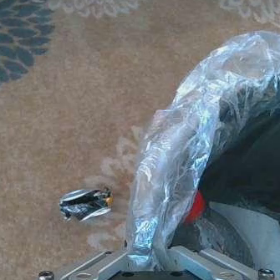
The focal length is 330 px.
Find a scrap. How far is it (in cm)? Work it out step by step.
Position in the image: (85, 203)
Endpoints: (59, 206), (111, 204)
Apparent size = √((111 − 59)² + (206 − 204)²) = 52 px
True size ≈ 7.6 cm
Distance from the camera = focal length × true size / apparent size = 330 × 7.6 / 52 = 48.2 cm
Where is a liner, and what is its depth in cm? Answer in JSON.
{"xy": [210, 113], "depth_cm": 16.6}
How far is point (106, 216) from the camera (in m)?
0.529
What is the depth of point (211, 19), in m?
0.801
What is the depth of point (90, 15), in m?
0.736
